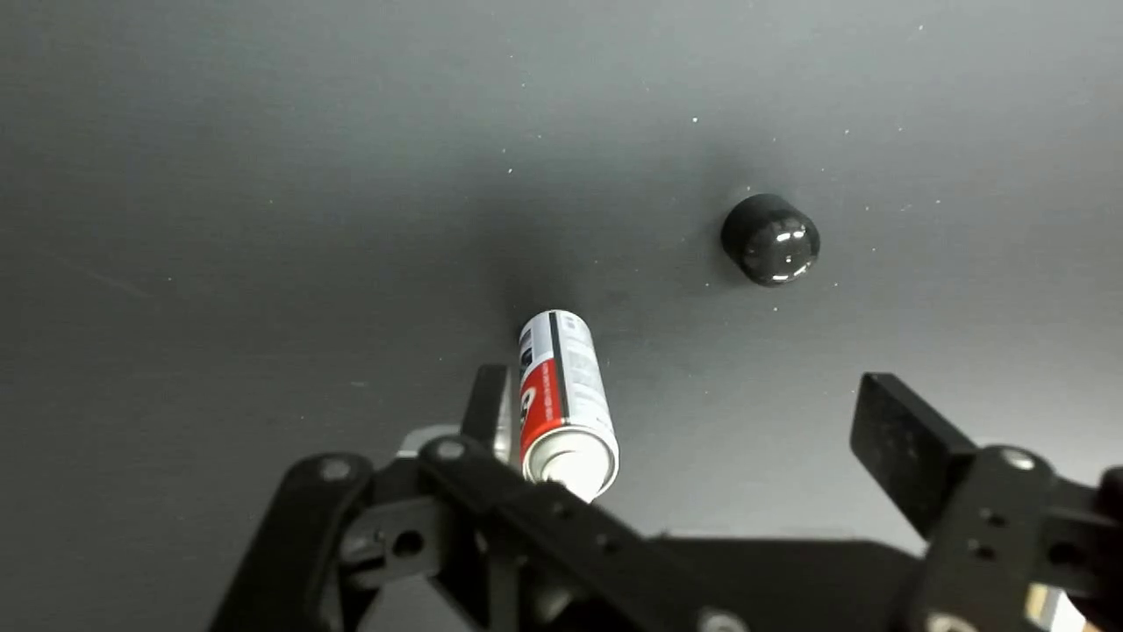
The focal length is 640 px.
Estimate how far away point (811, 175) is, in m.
0.431
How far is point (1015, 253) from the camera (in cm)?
46.9
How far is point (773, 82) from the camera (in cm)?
40.3
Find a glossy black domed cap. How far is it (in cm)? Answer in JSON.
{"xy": [769, 235], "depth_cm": 39.9}
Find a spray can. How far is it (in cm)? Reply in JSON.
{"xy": [567, 437], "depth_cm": 33.4}
